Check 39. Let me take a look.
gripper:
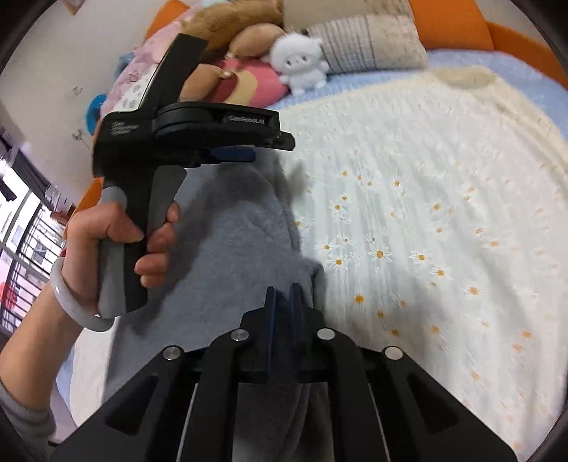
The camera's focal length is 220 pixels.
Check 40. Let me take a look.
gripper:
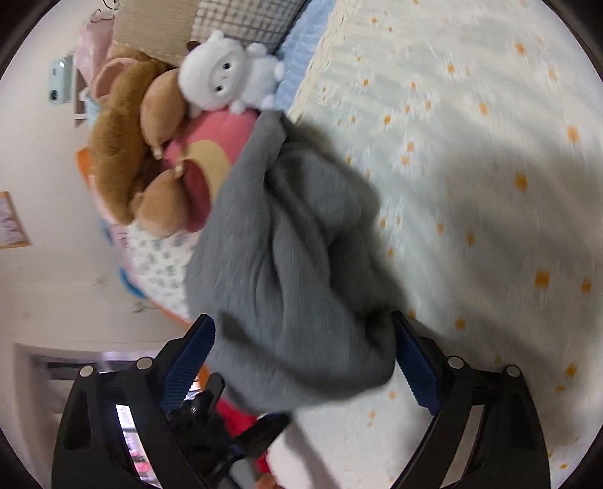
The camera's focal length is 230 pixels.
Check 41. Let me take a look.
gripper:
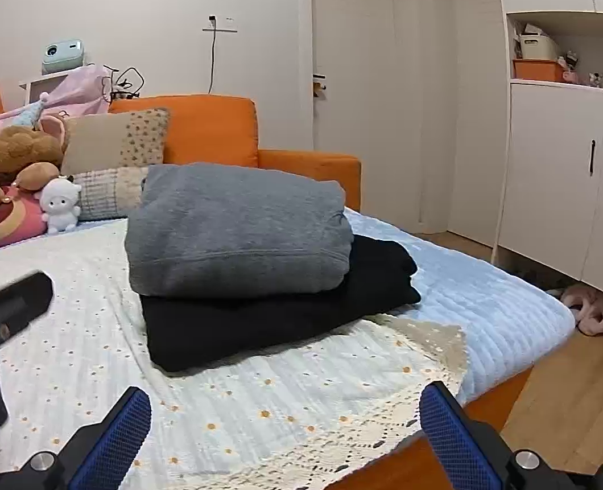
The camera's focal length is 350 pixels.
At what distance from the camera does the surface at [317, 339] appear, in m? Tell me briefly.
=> 0.311 m from the camera.
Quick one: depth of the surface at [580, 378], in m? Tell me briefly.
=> 0.841 m from the camera.
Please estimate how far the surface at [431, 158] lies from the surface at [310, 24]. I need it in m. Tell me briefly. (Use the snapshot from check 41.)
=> Roughly 1.161 m.
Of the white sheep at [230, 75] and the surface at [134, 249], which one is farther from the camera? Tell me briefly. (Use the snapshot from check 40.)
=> Probably the surface at [134, 249].
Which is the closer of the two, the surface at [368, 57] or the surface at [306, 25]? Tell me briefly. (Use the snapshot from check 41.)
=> The surface at [306, 25].
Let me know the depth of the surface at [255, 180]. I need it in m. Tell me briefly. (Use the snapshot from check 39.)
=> Looks like 0.218 m.
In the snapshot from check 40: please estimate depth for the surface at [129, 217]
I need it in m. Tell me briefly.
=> Looks like 0.370 m.
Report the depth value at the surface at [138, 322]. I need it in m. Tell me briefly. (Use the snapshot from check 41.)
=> Looks like 0.336 m.
